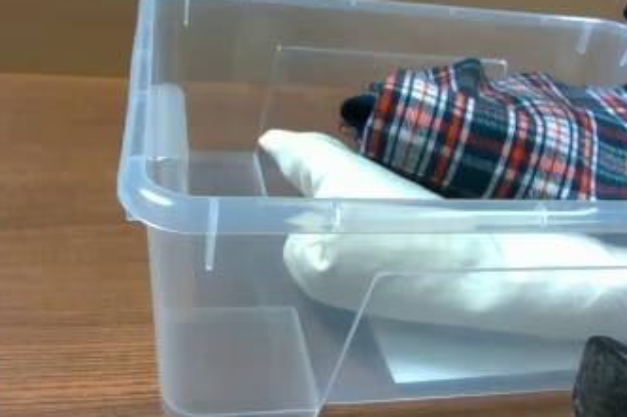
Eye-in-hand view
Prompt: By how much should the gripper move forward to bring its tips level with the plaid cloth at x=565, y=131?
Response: 8.3 inches

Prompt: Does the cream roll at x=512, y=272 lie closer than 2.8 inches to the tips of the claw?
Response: No

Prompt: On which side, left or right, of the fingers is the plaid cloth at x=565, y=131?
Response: Right

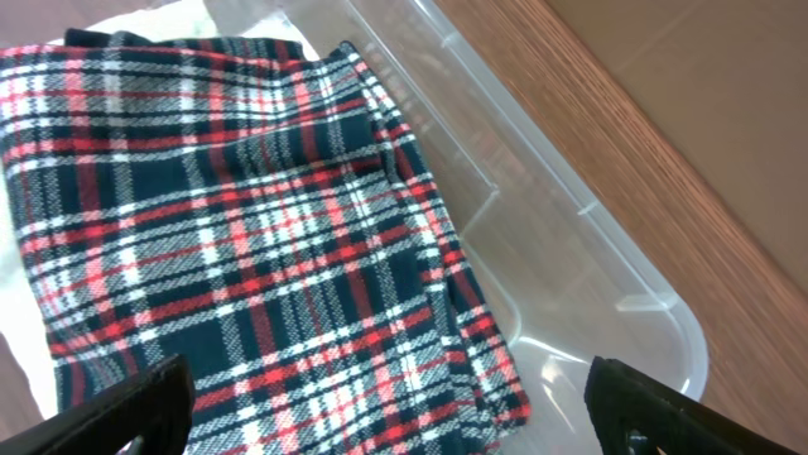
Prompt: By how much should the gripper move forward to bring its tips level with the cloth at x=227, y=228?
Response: 3.0 inches

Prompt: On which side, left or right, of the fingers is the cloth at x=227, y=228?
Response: Left

